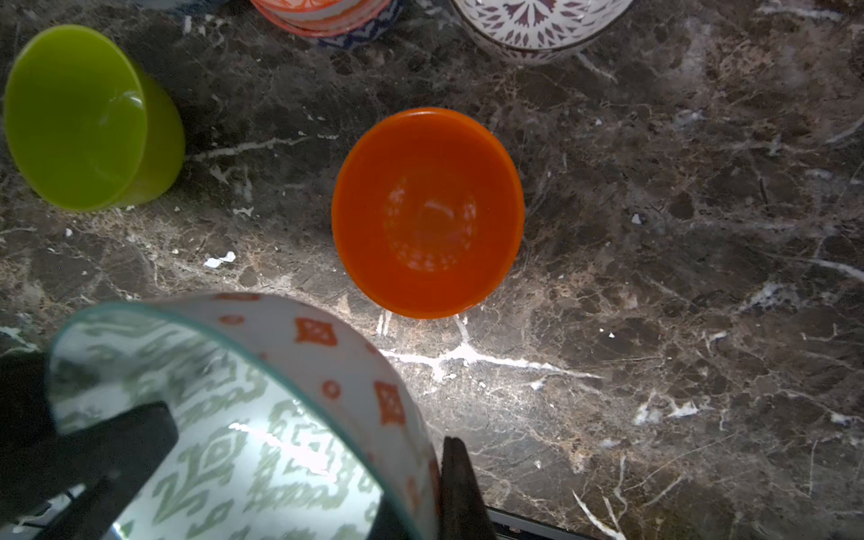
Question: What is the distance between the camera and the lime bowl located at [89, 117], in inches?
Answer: 9.4 in

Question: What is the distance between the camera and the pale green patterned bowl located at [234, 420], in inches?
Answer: 4.5 in

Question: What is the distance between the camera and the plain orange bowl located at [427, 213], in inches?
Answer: 8.4 in

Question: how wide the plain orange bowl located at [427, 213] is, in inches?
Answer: 4.4 in

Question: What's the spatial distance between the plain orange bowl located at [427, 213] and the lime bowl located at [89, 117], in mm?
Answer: 280 mm

